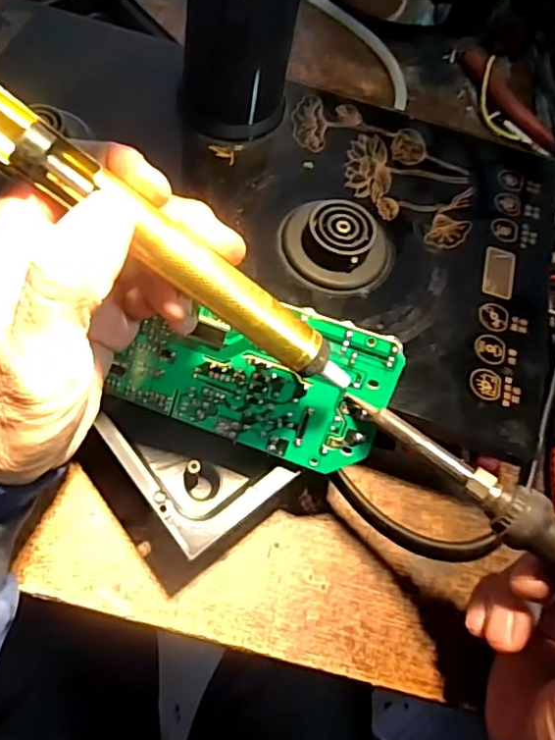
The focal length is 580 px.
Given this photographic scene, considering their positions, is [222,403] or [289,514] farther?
[289,514]

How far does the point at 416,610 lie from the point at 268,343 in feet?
0.52

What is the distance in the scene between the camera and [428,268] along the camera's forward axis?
0.31 meters

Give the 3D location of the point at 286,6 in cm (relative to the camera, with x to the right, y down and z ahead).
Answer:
(0.4, -18.3, 28.2)

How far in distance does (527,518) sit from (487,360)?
0.10m

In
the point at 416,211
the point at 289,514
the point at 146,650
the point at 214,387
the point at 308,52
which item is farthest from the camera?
the point at 146,650

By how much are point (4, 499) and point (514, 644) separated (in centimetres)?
20.0

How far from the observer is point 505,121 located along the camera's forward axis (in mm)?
436

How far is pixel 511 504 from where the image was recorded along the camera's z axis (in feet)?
0.73

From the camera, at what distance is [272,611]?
0.912 ft

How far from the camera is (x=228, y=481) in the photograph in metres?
0.28

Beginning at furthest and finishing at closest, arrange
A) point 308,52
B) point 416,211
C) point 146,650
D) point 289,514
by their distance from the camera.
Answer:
point 146,650 → point 308,52 → point 416,211 → point 289,514

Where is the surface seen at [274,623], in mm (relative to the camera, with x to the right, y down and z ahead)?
(-3, 117, 276)

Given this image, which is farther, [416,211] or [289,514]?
[416,211]

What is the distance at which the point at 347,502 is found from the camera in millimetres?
304

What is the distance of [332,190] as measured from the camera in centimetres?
32.6

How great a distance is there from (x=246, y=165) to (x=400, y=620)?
250mm

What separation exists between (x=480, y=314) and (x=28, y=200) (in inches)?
8.91

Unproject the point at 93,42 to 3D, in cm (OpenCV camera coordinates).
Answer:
(-12.4, -22.0, 36.7)

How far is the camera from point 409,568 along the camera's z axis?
29.8 centimetres

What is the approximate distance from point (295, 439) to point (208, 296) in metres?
0.09

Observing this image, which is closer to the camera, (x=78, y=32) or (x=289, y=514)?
(x=289, y=514)

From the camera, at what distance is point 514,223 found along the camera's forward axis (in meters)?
0.34
